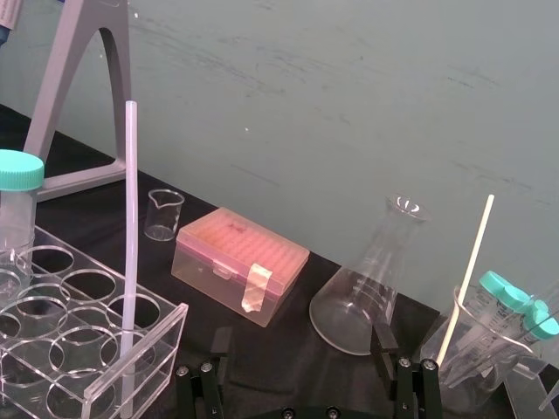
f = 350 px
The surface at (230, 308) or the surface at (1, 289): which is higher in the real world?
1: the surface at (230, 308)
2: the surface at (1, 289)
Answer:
2
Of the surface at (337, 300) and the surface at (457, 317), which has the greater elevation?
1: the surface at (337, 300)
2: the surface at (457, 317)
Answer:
2
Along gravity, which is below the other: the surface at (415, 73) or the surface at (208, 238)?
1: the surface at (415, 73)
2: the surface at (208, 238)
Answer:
2
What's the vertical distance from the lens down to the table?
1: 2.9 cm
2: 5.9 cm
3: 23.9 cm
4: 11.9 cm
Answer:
3
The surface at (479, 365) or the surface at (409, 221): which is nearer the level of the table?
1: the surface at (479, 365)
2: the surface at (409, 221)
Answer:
1
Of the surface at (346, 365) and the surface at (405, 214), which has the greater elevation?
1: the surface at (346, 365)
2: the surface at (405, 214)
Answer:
2
